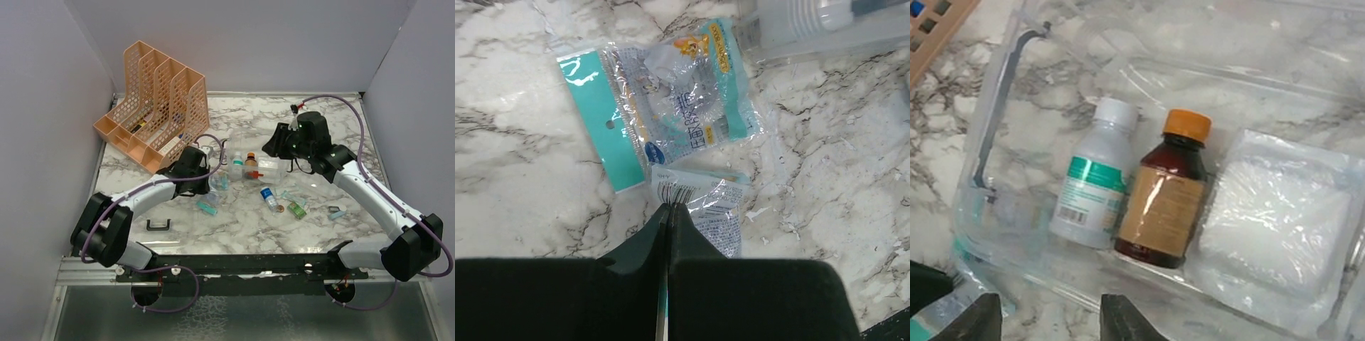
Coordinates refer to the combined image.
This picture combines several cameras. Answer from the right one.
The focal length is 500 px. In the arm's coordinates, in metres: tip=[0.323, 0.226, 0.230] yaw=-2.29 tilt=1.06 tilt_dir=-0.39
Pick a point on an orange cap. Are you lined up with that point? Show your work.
Orange cap: at (1186, 124)
Where the gripper would land if it went straight down: (1212, 292)
Offset right in the picture ≈ -0.004 m
Offset up in the picture ≈ 0.105 m
Picture right, in the arm's axes = (cos(yaw), sin(yaw)) = (cos(-2.29), sin(-2.29)) = (-0.659, -0.752)
Picture up, in the arm's axes = (-sin(yaw), cos(yaw)) = (0.752, -0.659)
Move = offset right × picture right + offset up × picture up = -0.004 × (-0.659, -0.752) + 0.105 × (0.752, -0.659) = (0.082, -0.066) m
New position = tip + move = (0.323, 0.226) + (0.082, -0.066) = (0.405, 0.160) m
Length of the move = √(0.082² + (-0.066)²) = 0.105 m
Lined up (within 0.02 m)? 0.105 ≥ 0.02, so no
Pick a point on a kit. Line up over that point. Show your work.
Kit: at (1046, 87)
Where the gripper would land if it went straight down: (1212, 292)
Offset right in the picture ≈ -0.126 m
Offset up in the picture ≈ 0.166 m
Picture right, in the arm's axes = (cos(yaw), sin(yaw)) = (cos(-2.29), sin(-2.29)) = (-0.659, -0.752)
Picture up, in the arm's axes = (-sin(yaw), cos(yaw)) = (0.752, -0.659)
Move = offset right × picture right + offset up × picture up = -0.126 × (-0.659, -0.752) + 0.166 × (0.752, -0.659) = (0.208, -0.015) m
New position = tip + move = (0.323, 0.226) + (0.208, -0.015) = (0.531, 0.211) m
Length of the move = √(0.208² + (-0.015)²) = 0.209 m
Lined up before moving (within 0.02 m)? 0.209 ≥ 0.02, so no
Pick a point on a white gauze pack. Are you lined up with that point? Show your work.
White gauze pack: at (1274, 226)
Where the gripper would land if it went straight down: (1212, 292)
Offset right in the picture ≈ 0.042 m
Offset up in the picture ≈ 0.040 m
Picture right, in the arm's axes = (cos(yaw), sin(yaw)) = (cos(-2.29), sin(-2.29)) = (-0.659, -0.752)
Picture up, in the arm's axes = (-sin(yaw), cos(yaw)) = (0.752, -0.659)
Move = offset right × picture right + offset up × picture up = 0.042 × (-0.659, -0.752) + 0.040 × (0.752, -0.659) = (0.002, -0.058) m
New position = tip + move = (0.323, 0.226) + (0.002, -0.058) = (0.325, 0.168) m
Length of the move = √(0.002² + (-0.058)²) = 0.058 m
Lined up (within 0.02 m)? 0.058 ≥ 0.02, so no
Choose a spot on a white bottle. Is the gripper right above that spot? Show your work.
White bottle: at (1094, 175)
Where the gripper would land if it went straight down: (1212, 292)
Offset right in the picture ≈ -0.064 m
Offset up in the picture ≈ 0.078 m
Picture right, in the arm's axes = (cos(yaw), sin(yaw)) = (cos(-2.29), sin(-2.29)) = (-0.659, -0.752)
Picture up, in the arm's axes = (-sin(yaw), cos(yaw)) = (0.752, -0.659)
Move = offset right × picture right + offset up × picture up = -0.064 × (-0.659, -0.752) + 0.078 × (0.752, -0.659) = (0.101, -0.003) m
New position = tip + move = (0.323, 0.226) + (0.101, -0.003) = (0.424, 0.223) m
Length of the move = √(0.101² + (-0.003)²) = 0.101 m
Lined up (within 0.02 m)? 0.101 ≥ 0.02, so no
